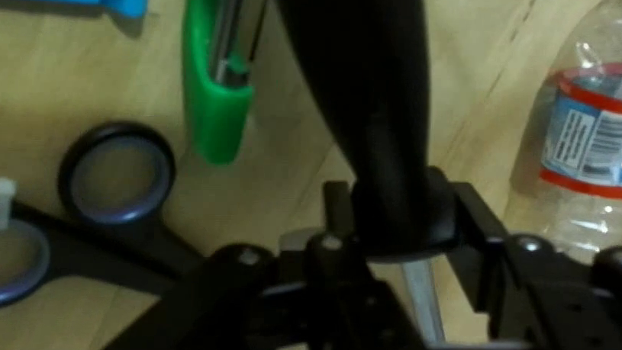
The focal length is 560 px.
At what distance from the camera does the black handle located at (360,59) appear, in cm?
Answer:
The black handle located at (360,59) sits about 10.6 cm away.
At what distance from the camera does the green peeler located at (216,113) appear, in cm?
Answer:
The green peeler located at (216,113) sits about 12.7 cm away.
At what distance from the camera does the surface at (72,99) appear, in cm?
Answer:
The surface at (72,99) sits about 12.7 cm away.
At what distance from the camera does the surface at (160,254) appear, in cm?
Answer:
The surface at (160,254) sits about 15.6 cm away.
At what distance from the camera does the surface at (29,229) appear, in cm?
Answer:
The surface at (29,229) sits about 13.0 cm away.
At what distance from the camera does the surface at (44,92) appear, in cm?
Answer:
The surface at (44,92) sits about 12.2 cm away.
